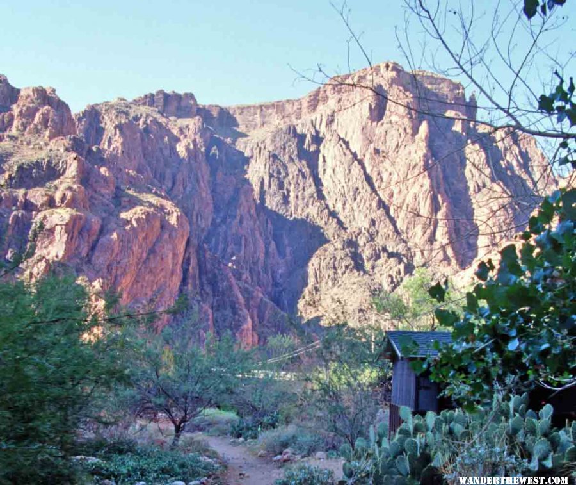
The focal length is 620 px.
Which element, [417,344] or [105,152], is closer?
[417,344]

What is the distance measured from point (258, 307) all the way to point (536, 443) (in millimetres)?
67917

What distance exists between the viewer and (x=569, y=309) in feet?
7.68

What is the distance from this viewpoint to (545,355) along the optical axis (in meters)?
2.49

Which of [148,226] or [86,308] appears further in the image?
[148,226]

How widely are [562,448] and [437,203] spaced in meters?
71.6

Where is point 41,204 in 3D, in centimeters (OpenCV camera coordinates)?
(-2059, -316, 5197)

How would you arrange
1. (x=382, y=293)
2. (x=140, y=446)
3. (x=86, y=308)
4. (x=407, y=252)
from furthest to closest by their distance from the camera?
(x=407, y=252) > (x=382, y=293) > (x=140, y=446) > (x=86, y=308)

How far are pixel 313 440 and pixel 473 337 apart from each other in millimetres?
17199

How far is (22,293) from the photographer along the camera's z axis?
700cm

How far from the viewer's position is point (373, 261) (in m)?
77.1

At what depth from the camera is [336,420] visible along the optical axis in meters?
17.8

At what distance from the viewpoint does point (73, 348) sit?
252 inches

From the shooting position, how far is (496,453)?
768 cm

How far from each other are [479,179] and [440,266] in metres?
19.0

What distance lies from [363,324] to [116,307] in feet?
64.2

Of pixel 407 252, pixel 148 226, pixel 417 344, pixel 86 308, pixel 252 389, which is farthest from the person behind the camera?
pixel 407 252

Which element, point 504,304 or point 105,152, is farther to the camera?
point 105,152

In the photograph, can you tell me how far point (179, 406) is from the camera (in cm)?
1864

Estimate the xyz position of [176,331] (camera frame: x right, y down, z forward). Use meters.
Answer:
(-3.83, 3.07, 21.44)

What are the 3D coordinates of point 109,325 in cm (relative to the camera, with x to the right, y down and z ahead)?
(-246, 114, 856)

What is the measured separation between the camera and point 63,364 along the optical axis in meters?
5.93

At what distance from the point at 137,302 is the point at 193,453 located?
126 feet
